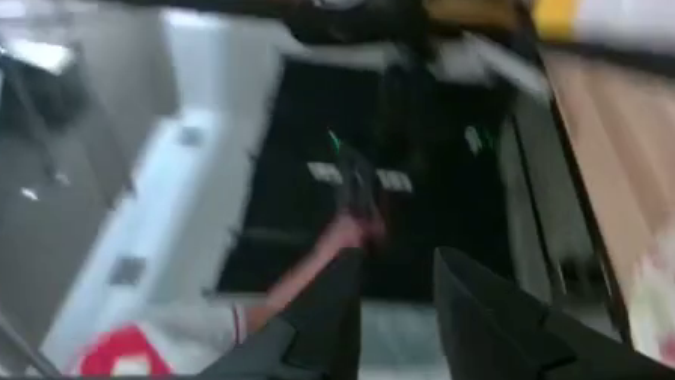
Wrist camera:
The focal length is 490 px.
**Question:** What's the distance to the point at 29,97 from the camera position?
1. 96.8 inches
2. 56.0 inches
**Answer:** 1. 96.8 inches

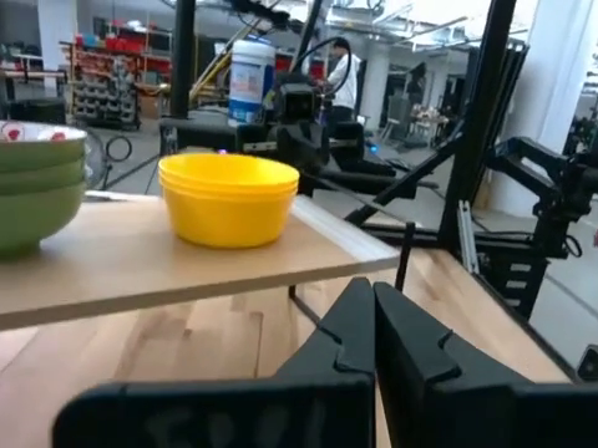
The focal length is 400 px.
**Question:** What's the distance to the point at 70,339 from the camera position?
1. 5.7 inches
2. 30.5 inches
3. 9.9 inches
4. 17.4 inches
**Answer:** 4. 17.4 inches

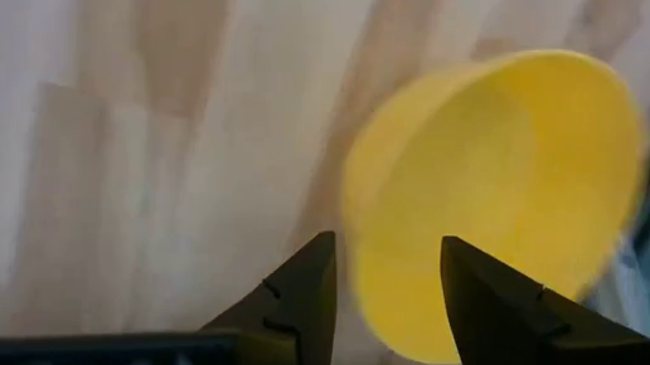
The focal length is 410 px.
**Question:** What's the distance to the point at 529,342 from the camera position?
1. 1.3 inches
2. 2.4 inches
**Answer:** 2. 2.4 inches

